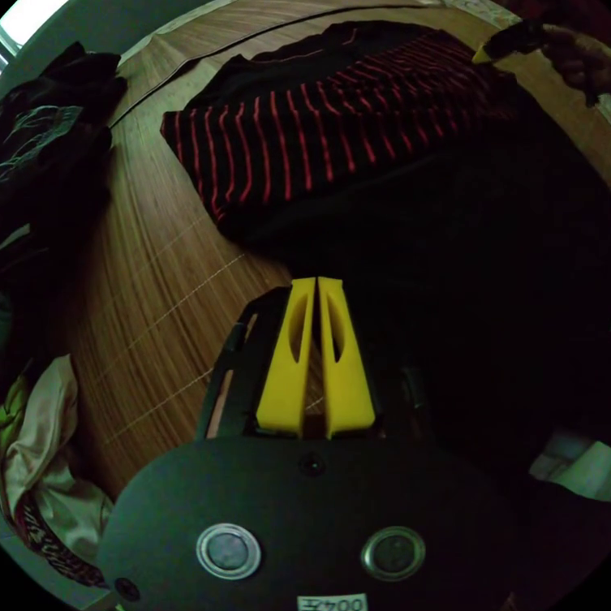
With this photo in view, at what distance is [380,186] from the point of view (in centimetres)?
18.0

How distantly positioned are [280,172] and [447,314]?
0.19 metres

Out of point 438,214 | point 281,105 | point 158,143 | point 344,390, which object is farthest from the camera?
point 158,143

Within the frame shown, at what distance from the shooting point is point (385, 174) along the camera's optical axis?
0.18 m

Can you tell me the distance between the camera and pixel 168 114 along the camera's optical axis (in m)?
0.20

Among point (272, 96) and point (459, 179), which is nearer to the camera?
point (459, 179)

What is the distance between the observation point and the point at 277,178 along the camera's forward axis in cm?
19.0

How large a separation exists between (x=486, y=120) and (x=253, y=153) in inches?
12.01

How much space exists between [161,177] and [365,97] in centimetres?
27.6

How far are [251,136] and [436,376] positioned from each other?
11.44 inches

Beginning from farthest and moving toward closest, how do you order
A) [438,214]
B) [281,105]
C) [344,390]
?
[281,105], [438,214], [344,390]

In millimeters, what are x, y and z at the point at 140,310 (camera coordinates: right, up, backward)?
(-180, -8, -213)

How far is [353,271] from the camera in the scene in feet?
0.58

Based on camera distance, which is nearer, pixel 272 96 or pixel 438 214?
pixel 438 214

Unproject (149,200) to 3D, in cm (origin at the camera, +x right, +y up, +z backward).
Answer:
(-19.9, 12.9, -23.0)

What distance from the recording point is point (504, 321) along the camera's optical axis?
0.504 ft

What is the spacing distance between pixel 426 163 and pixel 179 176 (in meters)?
0.28

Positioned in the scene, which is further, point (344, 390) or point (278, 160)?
point (278, 160)

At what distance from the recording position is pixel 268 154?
0.19 m

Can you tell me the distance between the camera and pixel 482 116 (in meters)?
0.17

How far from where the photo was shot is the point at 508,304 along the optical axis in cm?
15.5

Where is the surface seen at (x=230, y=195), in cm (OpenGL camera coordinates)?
(-7.2, 10.3, -19.5)

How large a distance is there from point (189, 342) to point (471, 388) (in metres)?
0.25
